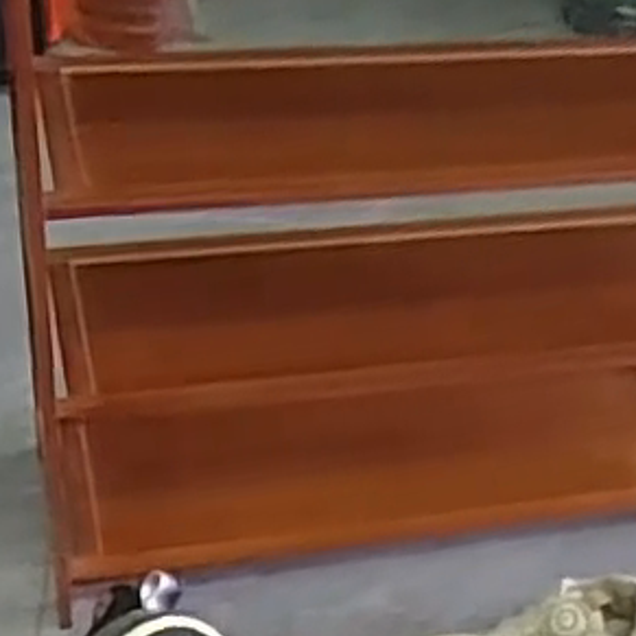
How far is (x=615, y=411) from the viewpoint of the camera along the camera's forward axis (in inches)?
48.72

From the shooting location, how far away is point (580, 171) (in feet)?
3.789

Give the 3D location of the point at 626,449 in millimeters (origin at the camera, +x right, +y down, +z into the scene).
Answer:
(300, 128, 1234)

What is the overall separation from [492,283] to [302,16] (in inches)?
37.31

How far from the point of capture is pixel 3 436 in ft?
4.007

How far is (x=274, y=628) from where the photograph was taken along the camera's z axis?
107.6 cm

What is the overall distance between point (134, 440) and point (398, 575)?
27.9cm

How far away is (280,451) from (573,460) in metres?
0.286

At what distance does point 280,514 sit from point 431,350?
8.40 inches

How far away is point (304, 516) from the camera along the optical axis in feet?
3.958

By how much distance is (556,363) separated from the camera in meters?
1.235

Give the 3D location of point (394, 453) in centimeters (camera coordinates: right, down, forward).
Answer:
(7.4, 13.2, 123.1)

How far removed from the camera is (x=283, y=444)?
1.202m

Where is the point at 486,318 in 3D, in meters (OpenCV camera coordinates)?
(0.163, 0.000, 1.233)

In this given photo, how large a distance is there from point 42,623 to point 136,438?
0.592 feet

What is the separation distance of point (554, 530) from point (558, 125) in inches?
15.14

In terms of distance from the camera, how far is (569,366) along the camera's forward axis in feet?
4.047

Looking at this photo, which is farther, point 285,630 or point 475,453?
point 475,453

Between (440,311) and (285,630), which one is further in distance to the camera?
(440,311)

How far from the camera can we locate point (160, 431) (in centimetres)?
115.3
